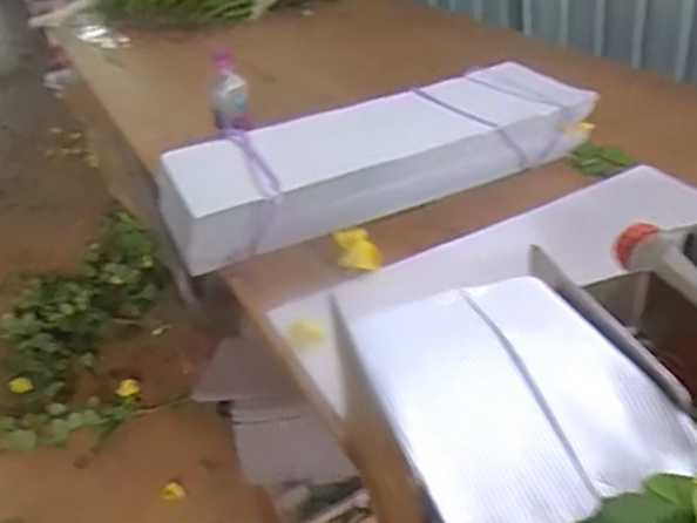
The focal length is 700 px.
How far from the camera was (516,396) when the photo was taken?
43.6 cm

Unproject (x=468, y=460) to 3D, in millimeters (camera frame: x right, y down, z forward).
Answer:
(71, 117, 412)

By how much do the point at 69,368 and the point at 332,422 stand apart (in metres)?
1.691

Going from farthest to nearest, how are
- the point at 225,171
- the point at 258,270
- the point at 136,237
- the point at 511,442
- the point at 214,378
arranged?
1. the point at 136,237
2. the point at 214,378
3. the point at 225,171
4. the point at 258,270
5. the point at 511,442

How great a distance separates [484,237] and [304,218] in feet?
0.752

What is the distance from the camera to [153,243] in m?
2.663

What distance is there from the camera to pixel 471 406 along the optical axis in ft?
1.411

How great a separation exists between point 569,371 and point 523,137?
56.8cm

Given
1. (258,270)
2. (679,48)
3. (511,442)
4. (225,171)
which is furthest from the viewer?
(679,48)

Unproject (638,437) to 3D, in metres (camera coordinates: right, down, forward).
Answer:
(0.178, 0.108, 0.429)

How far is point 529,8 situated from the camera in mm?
1689

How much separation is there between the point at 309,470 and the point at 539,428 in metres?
0.932

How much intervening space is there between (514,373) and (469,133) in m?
0.530

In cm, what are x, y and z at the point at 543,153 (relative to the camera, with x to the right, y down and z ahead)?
(27.7, -15.4, 99.1)

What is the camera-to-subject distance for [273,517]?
1301 mm

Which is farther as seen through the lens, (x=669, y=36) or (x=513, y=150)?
(x=669, y=36)

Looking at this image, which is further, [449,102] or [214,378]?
[214,378]

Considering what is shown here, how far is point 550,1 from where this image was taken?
5.357 feet

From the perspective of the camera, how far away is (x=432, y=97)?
1010 millimetres

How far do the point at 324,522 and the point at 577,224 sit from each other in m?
0.641

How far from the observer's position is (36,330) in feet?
7.730

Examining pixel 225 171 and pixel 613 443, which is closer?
pixel 613 443

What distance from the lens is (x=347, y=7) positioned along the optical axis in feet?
5.996
